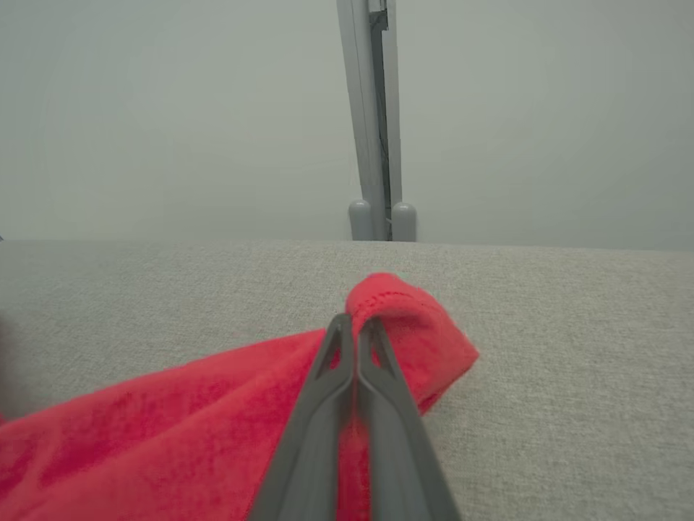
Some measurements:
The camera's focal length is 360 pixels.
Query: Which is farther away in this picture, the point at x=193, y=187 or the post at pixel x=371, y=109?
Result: The point at x=193, y=187.
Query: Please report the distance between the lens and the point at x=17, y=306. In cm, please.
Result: 27.1 centimetres.
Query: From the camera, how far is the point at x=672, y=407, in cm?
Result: 14.4 centimetres.
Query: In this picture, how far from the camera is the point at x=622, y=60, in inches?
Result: 15.9 inches.
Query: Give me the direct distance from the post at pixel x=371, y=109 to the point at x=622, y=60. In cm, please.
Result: 30.1 centimetres.
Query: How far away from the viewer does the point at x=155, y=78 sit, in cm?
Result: 56.4 centimetres.
